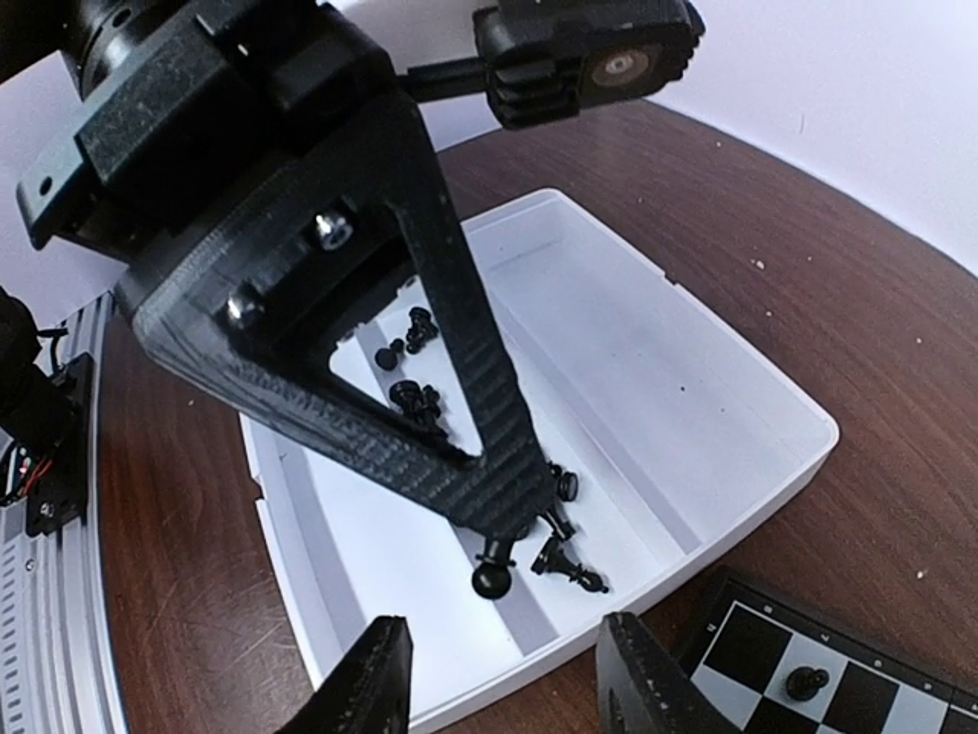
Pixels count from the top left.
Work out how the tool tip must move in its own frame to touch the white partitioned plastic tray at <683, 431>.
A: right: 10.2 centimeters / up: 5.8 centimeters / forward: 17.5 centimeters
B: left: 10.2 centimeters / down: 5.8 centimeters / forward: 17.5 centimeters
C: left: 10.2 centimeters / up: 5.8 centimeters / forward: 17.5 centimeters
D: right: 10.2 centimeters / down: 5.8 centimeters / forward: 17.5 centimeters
D: right: 10.2 centimeters / down: 5.8 centimeters / forward: 17.5 centimeters

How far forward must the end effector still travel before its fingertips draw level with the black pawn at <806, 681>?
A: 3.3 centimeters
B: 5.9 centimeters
A: 3.3 centimeters

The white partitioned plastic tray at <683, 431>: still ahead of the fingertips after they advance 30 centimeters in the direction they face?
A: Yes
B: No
B: No

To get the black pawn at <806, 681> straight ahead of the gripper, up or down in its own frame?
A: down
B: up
A: down

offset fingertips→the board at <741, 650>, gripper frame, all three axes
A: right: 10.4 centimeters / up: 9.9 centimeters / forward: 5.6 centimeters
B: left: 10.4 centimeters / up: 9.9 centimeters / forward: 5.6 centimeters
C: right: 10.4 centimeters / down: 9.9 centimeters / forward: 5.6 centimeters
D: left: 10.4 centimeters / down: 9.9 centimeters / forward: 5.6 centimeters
C: right: 10.4 centimeters / down: 9.9 centimeters / forward: 5.6 centimeters

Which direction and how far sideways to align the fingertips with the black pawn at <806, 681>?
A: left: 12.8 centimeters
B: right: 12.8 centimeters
B: right: 12.8 centimeters

